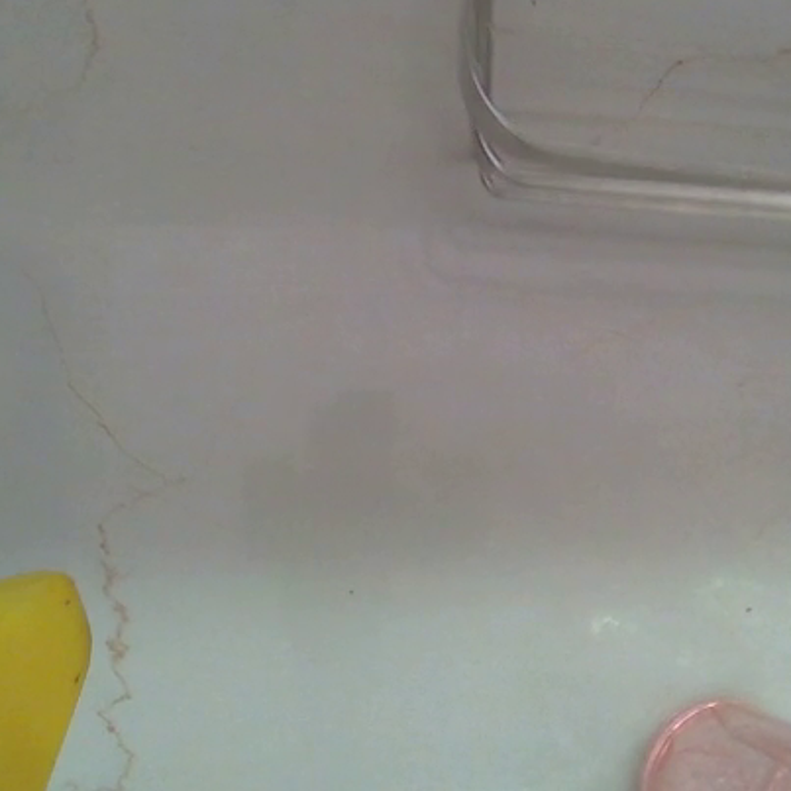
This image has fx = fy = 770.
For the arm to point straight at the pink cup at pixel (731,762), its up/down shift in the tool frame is 181 mm down.
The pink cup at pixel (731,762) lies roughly 229 mm from the fingertips.
